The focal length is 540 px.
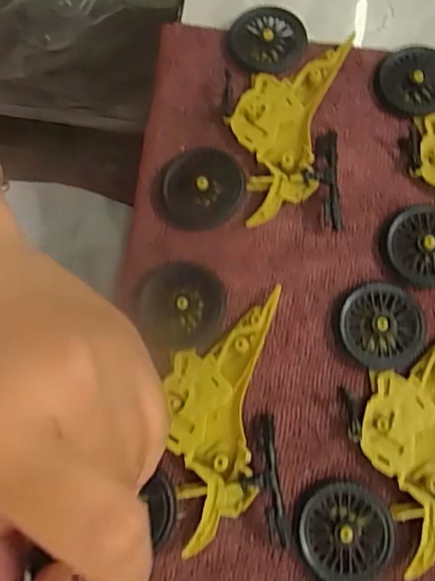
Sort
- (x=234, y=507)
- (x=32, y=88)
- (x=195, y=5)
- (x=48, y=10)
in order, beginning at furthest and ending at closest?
(x=32, y=88)
(x=48, y=10)
(x=195, y=5)
(x=234, y=507)

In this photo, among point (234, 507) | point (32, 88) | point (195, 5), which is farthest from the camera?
point (32, 88)

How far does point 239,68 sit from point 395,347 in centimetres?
15.0

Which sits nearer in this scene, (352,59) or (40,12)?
(352,59)

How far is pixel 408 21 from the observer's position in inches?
10.56

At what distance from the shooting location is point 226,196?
241 mm

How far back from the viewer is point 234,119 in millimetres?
250

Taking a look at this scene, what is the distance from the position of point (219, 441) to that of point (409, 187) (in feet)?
0.468

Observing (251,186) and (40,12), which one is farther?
(40,12)

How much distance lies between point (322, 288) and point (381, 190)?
5.5 cm

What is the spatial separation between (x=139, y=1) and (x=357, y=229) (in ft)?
0.876

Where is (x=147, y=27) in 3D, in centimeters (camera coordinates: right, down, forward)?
(-5.4, -20.5, 41.5)

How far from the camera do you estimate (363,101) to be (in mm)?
254

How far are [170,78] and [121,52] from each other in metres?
0.235

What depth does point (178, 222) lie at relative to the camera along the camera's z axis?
9.66 inches

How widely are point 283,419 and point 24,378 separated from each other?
127 millimetres

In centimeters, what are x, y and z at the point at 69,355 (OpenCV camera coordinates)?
(-3.7, 1.6, 14.1)

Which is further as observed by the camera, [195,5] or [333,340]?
[195,5]

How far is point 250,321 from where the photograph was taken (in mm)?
232

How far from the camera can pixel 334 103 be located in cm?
25.5

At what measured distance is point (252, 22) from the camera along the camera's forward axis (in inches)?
10.17

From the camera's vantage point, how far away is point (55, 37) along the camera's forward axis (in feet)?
1.465

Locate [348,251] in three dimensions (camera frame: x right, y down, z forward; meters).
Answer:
(0.060, -0.018, 0.244)
